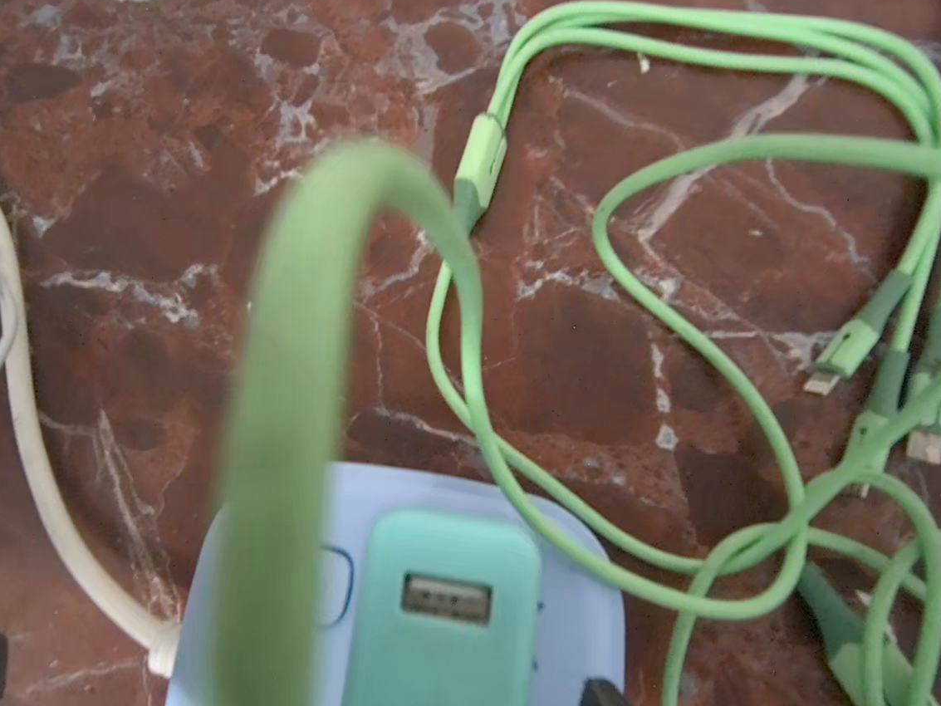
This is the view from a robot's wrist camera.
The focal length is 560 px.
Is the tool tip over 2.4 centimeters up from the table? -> yep
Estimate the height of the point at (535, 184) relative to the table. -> Measured up from the table, the point at (535, 184) is at 0.0 centimeters.
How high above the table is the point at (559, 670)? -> Relative to the table, the height of the point at (559, 670) is 3.2 centimeters.
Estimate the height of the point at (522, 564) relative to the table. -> Measured up from the table, the point at (522, 564) is at 7.6 centimeters.
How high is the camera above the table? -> The camera is 15.9 centimeters above the table.
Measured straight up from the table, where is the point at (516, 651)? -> Measured up from the table, the point at (516, 651) is at 7.7 centimeters.
